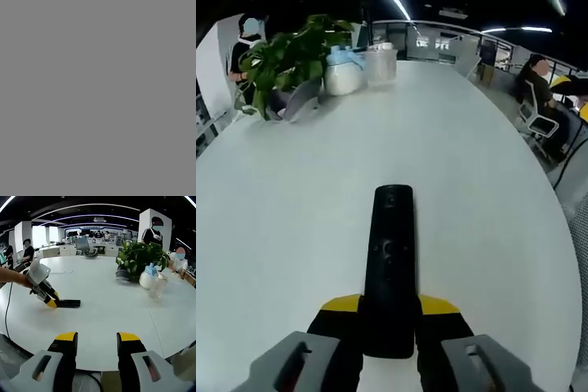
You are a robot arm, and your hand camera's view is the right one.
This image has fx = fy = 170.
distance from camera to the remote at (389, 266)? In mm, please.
Somewhere near 112 mm.

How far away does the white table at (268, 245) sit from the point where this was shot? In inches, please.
Roughly 5.7 in from the viewpoint.

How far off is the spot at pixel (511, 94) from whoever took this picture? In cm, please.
Estimated at 317.0 cm.

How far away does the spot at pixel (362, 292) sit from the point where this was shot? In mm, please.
It's about 120 mm away.

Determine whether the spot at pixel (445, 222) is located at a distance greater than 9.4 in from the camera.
no

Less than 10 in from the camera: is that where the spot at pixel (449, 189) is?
yes

